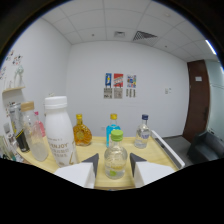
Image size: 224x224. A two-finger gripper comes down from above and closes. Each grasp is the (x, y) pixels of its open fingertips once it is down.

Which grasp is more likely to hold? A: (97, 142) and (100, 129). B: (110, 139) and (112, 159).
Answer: B

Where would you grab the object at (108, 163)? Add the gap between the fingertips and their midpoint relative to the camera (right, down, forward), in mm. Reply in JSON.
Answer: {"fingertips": [[102, 148], [129, 149]], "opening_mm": 44, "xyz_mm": [6, 57, 128]}

